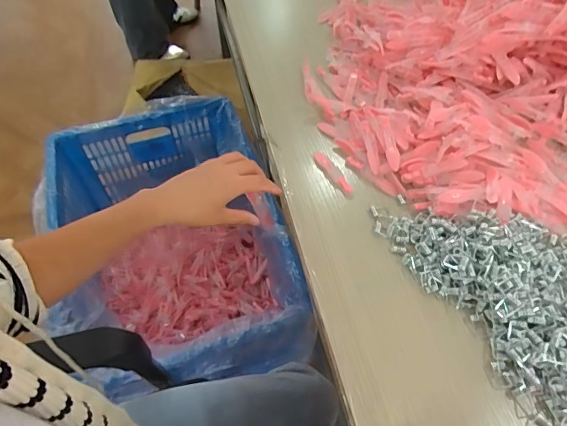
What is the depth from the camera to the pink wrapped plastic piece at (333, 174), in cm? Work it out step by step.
Edge pixels: (315, 152), (352, 195)
Actual size across the view ≈ 7.1 cm
Apparent size = sqrt((352 - 315)^2 + (195 - 152)^2) = 57 px
Focal length ≈ 410 px
Distance = focal length * actual size / apparent size = 410 * 7.1 / 57 = 51.1 cm
